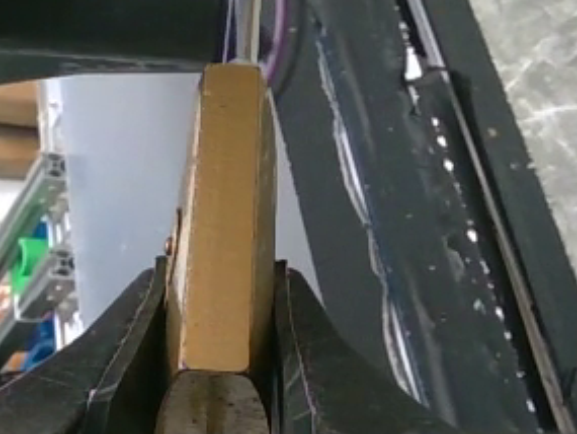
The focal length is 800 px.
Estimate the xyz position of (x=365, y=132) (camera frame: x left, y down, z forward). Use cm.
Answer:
(-4.2, -4.7, 44.3)

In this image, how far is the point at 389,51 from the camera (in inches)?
17.11

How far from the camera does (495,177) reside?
374 millimetres

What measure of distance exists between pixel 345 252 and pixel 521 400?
136mm

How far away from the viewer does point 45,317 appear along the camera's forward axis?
0.884 m

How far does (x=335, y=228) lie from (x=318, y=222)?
0.017 meters

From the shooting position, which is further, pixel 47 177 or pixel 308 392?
pixel 47 177

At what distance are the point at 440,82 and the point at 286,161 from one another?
0.129 metres

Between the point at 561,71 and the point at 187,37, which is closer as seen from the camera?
the point at 187,37

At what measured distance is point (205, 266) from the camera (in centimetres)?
10.1

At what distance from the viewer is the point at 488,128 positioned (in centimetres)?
38.0

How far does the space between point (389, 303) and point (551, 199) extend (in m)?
0.106

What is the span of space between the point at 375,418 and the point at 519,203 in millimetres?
296

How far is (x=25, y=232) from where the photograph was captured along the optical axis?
944mm

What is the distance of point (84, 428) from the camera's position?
7.8 cm

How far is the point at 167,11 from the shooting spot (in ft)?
0.582

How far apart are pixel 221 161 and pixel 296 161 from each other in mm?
385

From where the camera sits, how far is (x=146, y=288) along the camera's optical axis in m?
0.130

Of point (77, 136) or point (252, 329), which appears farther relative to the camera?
point (77, 136)

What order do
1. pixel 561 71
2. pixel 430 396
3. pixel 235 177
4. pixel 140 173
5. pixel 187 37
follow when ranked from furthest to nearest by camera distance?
pixel 140 173, pixel 430 396, pixel 561 71, pixel 187 37, pixel 235 177

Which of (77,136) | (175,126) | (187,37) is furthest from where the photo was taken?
(77,136)

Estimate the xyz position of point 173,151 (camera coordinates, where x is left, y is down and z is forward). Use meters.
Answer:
(0.094, -0.054, 0.643)

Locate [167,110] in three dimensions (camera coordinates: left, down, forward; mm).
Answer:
(102, -89, 662)
